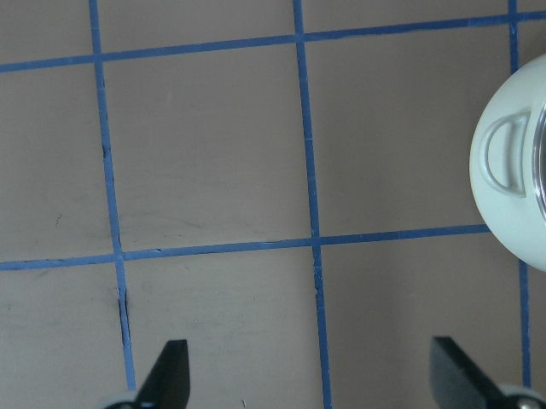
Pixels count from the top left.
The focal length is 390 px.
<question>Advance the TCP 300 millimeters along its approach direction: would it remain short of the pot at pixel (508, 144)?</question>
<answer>No.</answer>
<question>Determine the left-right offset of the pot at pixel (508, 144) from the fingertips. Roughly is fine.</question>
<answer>For the pot at pixel (508, 144): 19 centimeters right.</answer>
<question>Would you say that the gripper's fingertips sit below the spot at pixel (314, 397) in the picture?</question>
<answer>No.</answer>
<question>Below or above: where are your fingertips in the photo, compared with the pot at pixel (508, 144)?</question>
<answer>The fingertips appear below the pot at pixel (508, 144) in the photo.</answer>
